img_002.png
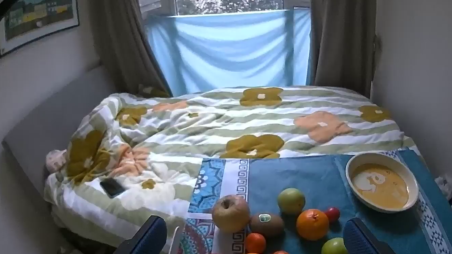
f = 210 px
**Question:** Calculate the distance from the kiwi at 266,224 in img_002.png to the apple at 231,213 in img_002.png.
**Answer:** 66 millimeters.

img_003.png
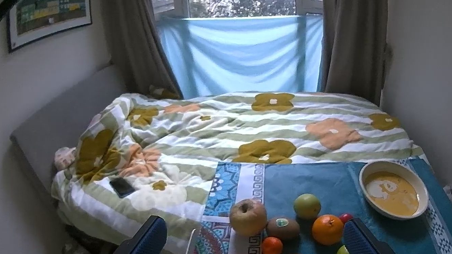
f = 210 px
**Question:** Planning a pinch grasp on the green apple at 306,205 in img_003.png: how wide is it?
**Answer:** 55 millimeters.

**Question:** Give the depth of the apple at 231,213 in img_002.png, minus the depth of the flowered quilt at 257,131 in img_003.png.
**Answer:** -712 millimeters.

